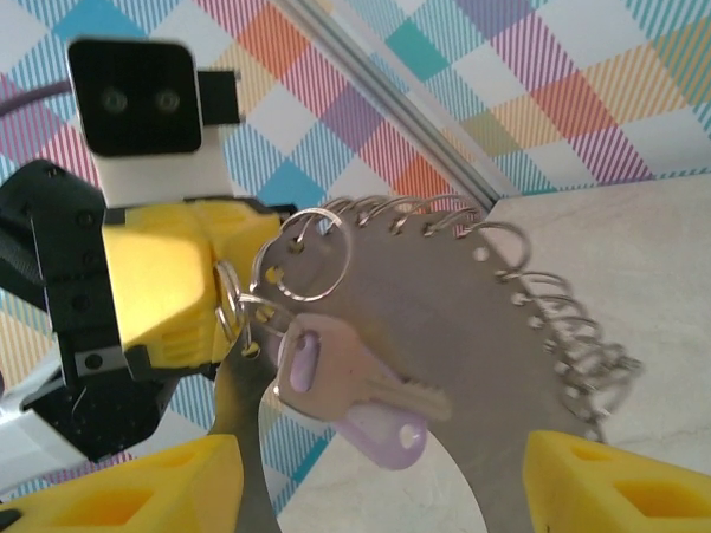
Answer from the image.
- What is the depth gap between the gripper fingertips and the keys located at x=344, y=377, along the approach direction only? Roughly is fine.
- approximately 3cm
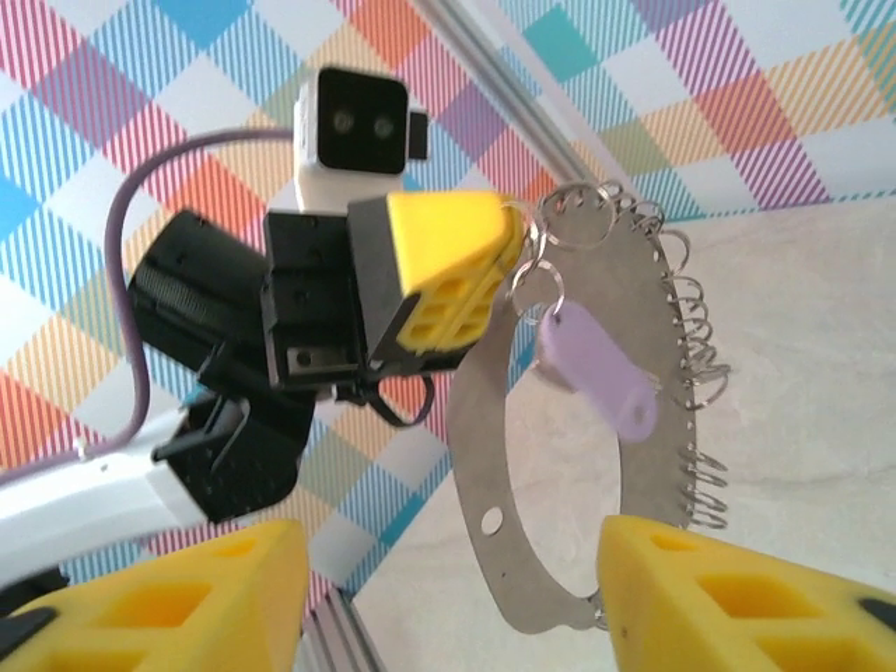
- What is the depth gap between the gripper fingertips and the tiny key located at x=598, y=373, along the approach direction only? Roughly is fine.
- approximately 7cm
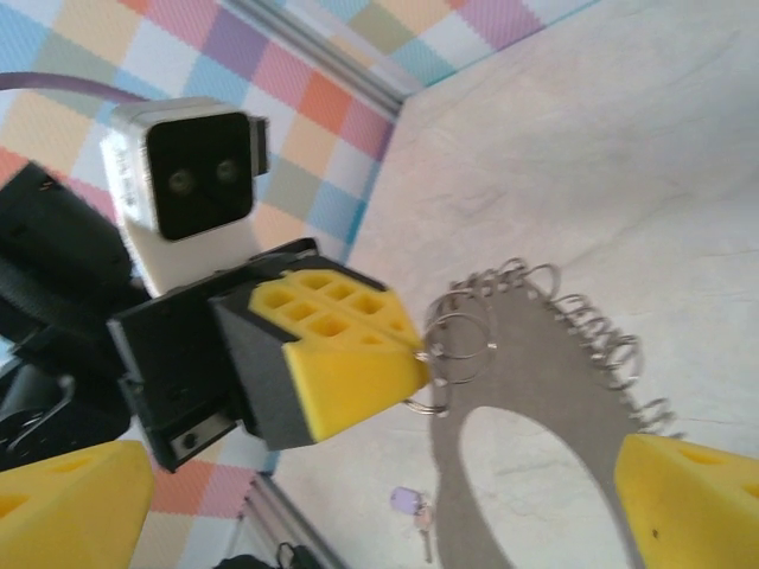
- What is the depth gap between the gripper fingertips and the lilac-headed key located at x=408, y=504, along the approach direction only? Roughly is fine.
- approximately 27cm
